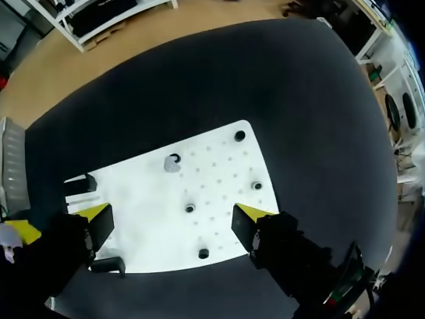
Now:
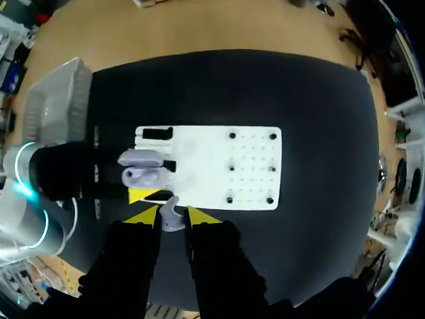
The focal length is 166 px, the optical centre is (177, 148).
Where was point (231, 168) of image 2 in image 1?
[190, 208]
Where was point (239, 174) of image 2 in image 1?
[206, 211]
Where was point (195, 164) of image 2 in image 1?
[137, 215]
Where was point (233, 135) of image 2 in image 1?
[177, 157]
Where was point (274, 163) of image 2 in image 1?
[257, 174]
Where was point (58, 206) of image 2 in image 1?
hidden
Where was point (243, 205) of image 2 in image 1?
[229, 252]
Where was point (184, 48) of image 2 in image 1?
hidden
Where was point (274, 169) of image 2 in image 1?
[258, 185]
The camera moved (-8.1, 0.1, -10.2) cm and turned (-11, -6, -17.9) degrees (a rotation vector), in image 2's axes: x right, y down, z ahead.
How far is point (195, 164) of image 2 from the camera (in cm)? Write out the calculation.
Same point in image 1: (137, 215)
Lens distortion: too large to triangulate
Estimated depth: about 31.2 cm
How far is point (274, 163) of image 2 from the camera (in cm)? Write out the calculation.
Same point in image 1: (257, 174)
Lens distortion: too large to triangulate
Estimated depth: about 27.3 cm
